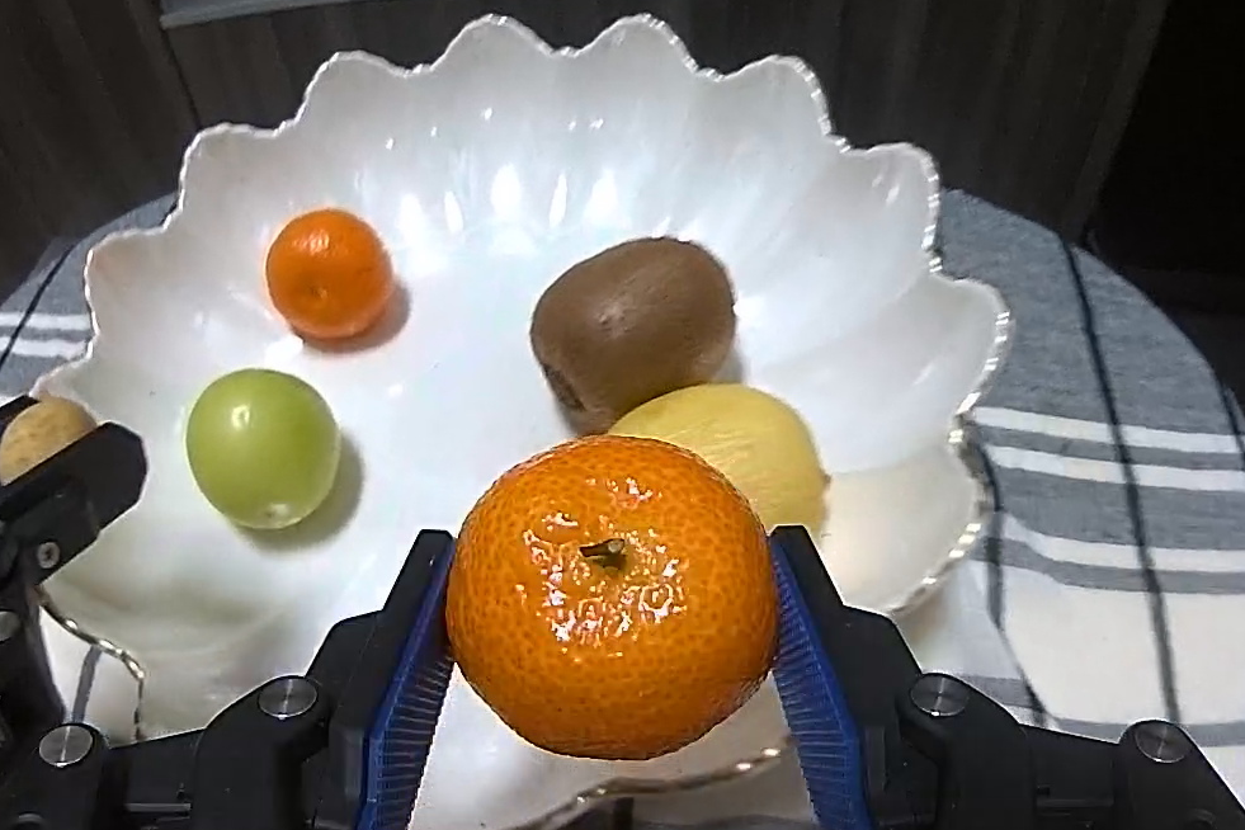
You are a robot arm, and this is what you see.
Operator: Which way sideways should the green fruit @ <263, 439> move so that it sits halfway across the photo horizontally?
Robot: right
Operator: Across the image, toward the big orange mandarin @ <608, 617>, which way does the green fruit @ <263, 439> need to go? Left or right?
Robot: right
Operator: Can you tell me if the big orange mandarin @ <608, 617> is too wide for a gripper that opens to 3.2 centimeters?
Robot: yes
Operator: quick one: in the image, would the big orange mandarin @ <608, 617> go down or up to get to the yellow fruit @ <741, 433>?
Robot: up
